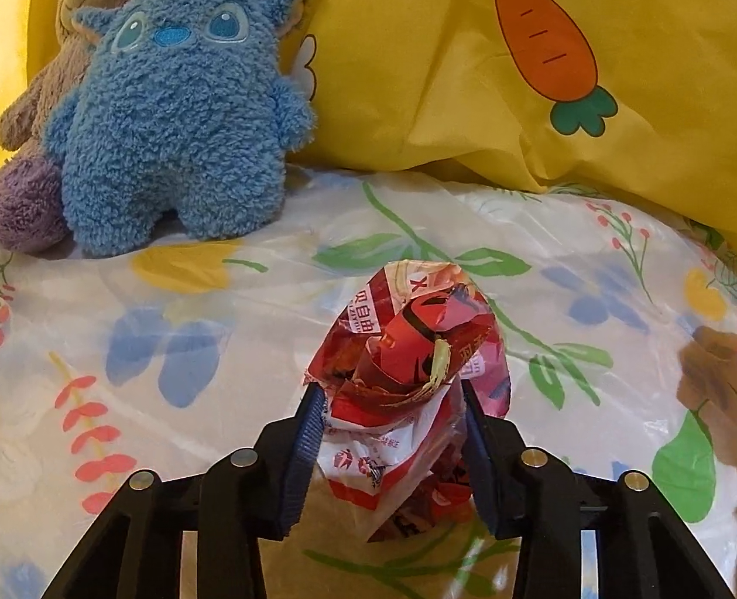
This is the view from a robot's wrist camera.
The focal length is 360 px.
Query: Point (668,157) — depth?
Result: 219 millimetres.
Query: Camera distance of the floral plastic sheet at (160,353)?
Result: 153 millimetres.
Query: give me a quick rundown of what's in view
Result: A black gripper is positioned around a crumpled red and white wrapper on a white floral sheet. A fuzzy blue plush toy sits at the upper left with a brown and purple plush partly behind it. Yellow fabric with a cartoon print fills the upper right.
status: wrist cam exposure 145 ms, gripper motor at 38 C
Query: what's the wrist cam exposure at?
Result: 145 ms
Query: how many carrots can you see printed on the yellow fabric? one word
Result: One
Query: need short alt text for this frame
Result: Gripper at a crumpled red wrapper
Query: Less than 200 millimetres between the lens and the wadded snack wrapper at (412,376)? Reply YES or NO.
Result: YES.
